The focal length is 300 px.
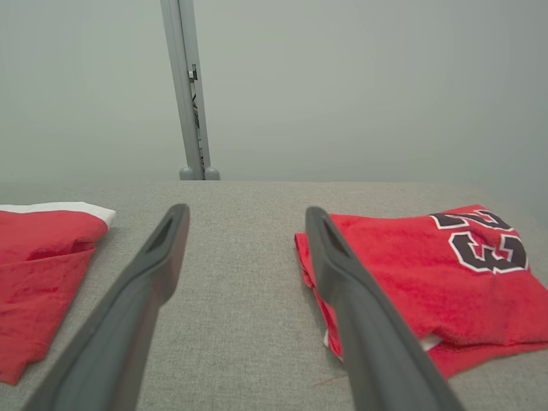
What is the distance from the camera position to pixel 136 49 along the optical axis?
2.062ft

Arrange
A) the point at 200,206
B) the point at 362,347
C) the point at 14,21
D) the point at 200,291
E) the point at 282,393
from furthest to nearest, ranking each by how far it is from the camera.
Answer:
the point at 14,21 > the point at 200,206 > the point at 200,291 > the point at 282,393 > the point at 362,347

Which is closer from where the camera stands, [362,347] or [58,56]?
[362,347]

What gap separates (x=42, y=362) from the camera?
217mm

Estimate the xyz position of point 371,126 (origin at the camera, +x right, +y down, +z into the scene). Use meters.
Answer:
(0.225, -0.185, 0.708)

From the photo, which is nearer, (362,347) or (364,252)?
(362,347)

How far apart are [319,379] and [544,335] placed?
18.2cm

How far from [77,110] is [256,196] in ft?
1.937

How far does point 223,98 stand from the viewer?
2.246 ft

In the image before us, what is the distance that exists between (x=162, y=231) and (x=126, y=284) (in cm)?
2.3

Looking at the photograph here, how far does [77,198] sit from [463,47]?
0.765 meters

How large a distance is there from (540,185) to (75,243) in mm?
993

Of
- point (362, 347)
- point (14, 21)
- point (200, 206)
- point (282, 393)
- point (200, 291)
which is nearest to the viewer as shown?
point (362, 347)

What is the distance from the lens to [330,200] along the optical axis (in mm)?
429

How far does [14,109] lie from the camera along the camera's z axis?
710 millimetres

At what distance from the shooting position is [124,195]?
0.434 meters

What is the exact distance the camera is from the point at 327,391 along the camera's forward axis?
0.695 ft

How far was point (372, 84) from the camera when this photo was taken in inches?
25.86

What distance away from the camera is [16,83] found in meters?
0.673

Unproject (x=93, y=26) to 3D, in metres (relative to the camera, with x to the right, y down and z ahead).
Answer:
(-0.392, -0.391, 0.602)

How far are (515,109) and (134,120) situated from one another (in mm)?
879

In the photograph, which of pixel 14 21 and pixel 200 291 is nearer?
pixel 200 291

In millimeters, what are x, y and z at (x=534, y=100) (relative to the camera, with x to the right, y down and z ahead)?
(562, -226, 659)
